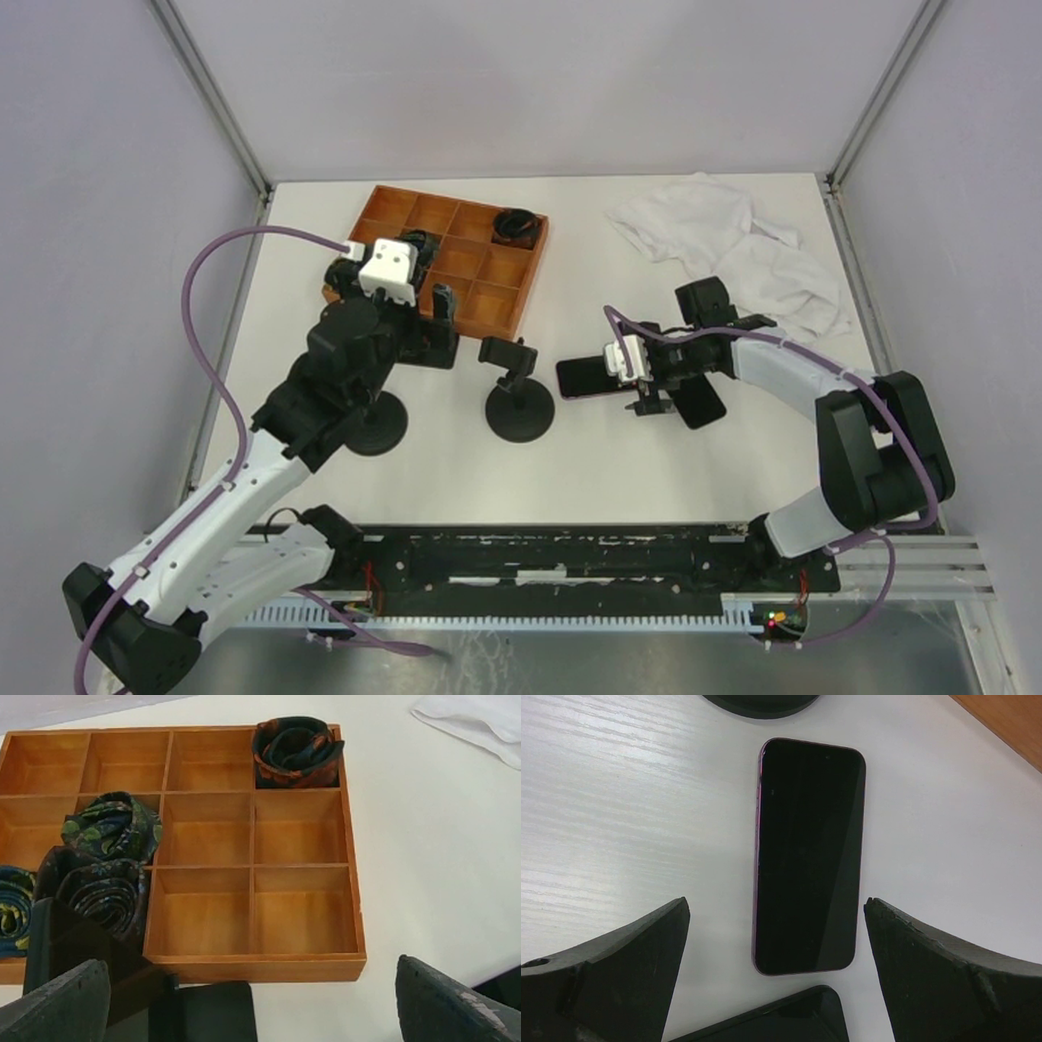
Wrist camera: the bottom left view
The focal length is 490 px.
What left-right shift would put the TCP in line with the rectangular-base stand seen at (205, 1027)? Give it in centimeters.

left by 4

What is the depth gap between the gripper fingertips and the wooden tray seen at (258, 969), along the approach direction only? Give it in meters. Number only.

0.13

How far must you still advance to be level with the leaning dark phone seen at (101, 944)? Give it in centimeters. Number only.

9

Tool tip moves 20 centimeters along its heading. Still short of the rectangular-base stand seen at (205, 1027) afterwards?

nope

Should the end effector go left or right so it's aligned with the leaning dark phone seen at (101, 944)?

left

